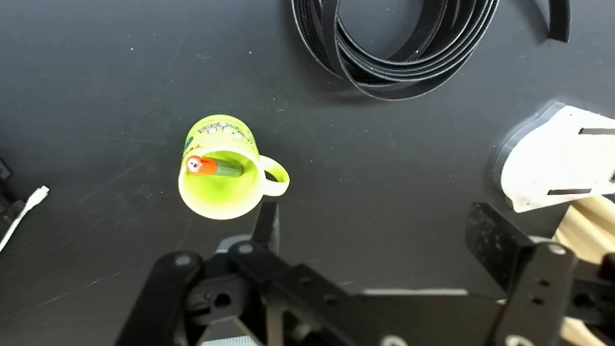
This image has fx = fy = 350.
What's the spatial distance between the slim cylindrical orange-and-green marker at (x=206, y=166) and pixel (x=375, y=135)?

My estimate is 25.0 cm.

